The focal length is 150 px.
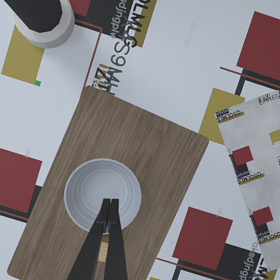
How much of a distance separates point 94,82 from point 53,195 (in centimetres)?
20.5

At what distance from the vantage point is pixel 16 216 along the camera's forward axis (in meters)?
0.241

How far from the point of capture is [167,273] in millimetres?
280

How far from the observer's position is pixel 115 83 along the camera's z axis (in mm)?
256

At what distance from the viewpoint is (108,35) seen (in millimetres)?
251

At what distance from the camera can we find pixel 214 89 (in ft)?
0.913

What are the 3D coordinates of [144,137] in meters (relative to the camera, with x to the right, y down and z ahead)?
(0.006, -0.004, 0.265)

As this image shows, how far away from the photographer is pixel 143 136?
0.265 m

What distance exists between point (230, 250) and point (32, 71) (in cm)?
45.8

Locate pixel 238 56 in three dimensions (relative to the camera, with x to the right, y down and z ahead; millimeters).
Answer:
(162, -139, 282)

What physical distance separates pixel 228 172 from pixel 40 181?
1.062 ft

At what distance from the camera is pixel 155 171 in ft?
0.886

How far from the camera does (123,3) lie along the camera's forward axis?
25.3cm

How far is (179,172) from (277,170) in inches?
6.67

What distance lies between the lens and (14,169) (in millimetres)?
238

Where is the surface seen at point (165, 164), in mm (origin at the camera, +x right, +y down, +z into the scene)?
(42, 41, 272)

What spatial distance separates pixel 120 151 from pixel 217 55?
0.227 meters
